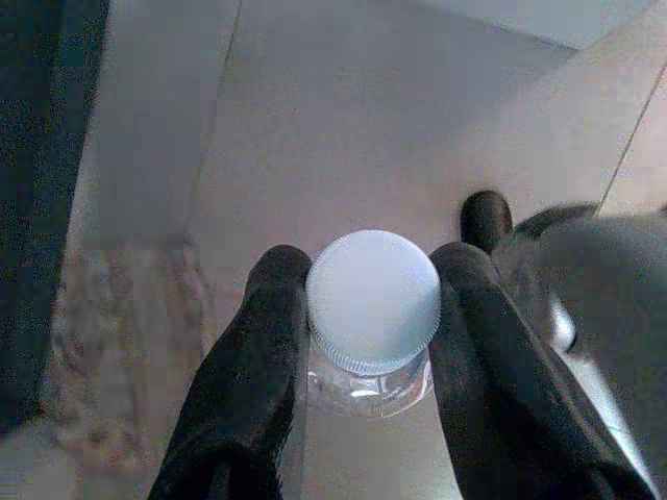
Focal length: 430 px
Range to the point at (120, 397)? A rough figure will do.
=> 66 cm
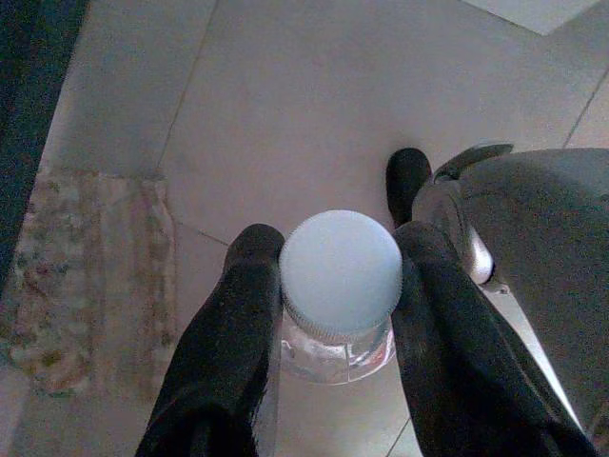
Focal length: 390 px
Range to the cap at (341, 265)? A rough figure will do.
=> 8 cm
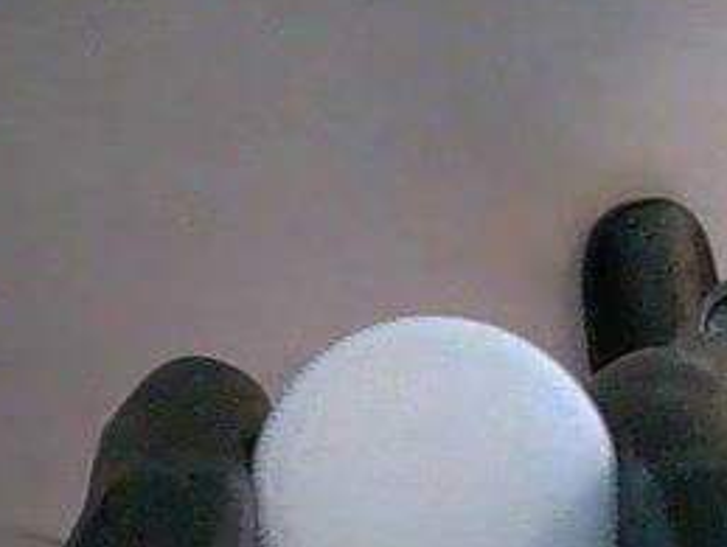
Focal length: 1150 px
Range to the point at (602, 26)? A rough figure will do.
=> 60 cm
